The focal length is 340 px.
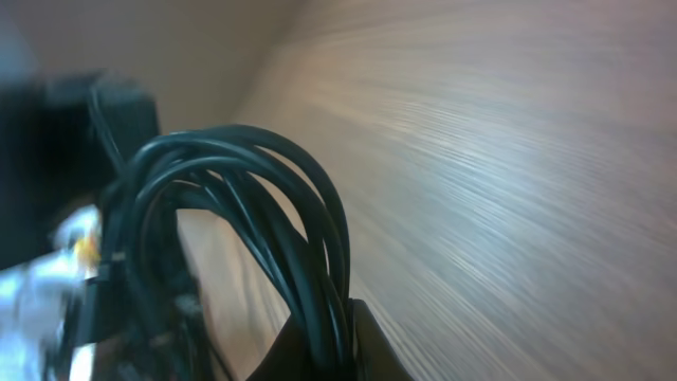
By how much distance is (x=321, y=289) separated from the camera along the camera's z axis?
3.00 inches

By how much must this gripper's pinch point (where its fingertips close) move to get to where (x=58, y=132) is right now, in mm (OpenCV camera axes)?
(-108, -57, 38)

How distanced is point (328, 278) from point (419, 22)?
386 millimetres

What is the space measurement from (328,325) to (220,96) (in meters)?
0.88

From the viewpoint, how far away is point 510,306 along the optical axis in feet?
0.65

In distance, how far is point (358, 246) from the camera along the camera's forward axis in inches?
12.43

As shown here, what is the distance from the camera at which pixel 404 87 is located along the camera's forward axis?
1.184ft

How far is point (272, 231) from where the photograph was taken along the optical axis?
8.2cm

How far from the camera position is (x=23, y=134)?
0.411ft

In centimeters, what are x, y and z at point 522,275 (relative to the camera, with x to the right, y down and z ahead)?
(11.0, 5.1, 20.0)

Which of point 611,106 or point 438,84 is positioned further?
point 438,84

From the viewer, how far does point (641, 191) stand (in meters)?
0.17

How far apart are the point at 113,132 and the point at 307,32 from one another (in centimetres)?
61.9

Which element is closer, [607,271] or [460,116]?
[607,271]

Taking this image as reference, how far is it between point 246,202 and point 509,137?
0.719 ft

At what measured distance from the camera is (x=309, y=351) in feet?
0.23

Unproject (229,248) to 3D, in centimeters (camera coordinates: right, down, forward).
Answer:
(-16.6, 9.2, 53.8)

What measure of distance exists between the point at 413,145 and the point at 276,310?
8.93 inches

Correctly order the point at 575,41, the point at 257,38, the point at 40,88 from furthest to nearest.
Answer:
1. the point at 257,38
2. the point at 575,41
3. the point at 40,88

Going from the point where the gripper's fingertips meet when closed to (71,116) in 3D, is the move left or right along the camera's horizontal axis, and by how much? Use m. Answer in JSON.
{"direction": "left", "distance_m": 0.100}

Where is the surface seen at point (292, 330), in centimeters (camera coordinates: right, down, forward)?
(-0.9, 3.0, 7.2)

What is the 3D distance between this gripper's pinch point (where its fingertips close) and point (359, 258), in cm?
21.6

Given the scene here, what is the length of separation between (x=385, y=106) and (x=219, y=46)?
615 mm

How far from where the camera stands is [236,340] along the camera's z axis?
411 mm

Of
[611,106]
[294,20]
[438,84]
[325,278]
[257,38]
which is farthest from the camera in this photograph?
[257,38]

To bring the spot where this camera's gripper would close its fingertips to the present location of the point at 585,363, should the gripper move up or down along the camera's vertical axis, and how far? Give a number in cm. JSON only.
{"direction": "down", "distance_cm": 4.9}
